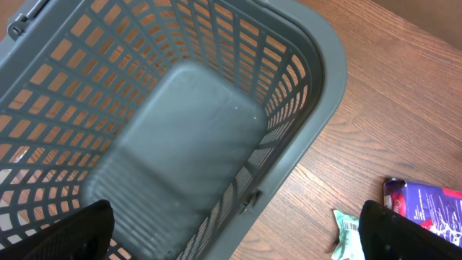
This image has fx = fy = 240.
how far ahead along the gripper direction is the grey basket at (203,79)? 15.8 inches or so.
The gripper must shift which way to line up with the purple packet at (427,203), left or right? Pretty sure it's right.
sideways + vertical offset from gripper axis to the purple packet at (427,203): It's 12.6 inches to the right and 7.9 inches down.
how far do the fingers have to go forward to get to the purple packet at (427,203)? 8.6 inches along the approach axis.
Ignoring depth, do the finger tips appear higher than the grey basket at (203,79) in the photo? No.
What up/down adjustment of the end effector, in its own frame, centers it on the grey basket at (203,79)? The up/down move of the end effector in its own frame that lines it up with the grey basket at (203,79) is 1.7 inches down.
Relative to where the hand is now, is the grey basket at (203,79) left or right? Should be left.
